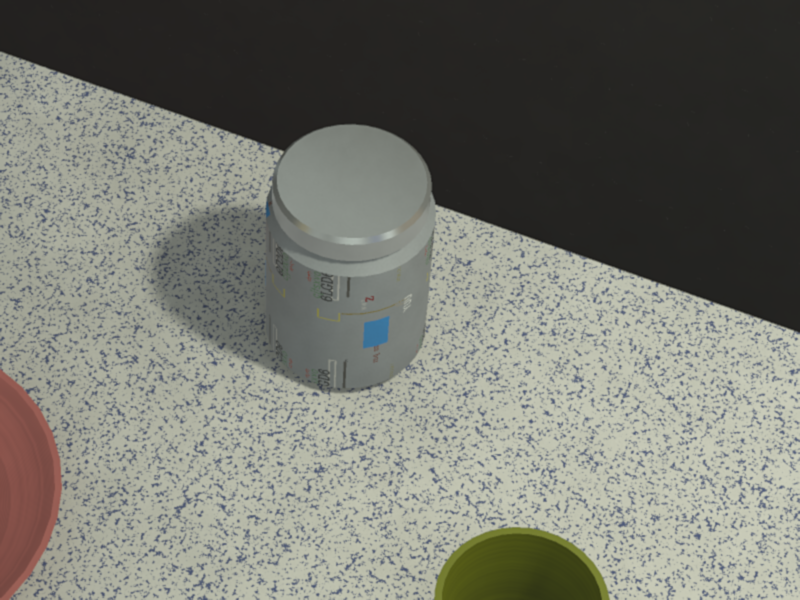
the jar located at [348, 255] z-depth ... 93.0 cm
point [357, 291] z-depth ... 94.5 cm
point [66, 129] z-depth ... 109.9 cm
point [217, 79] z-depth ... 154.9 cm
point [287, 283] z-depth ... 95.9 cm
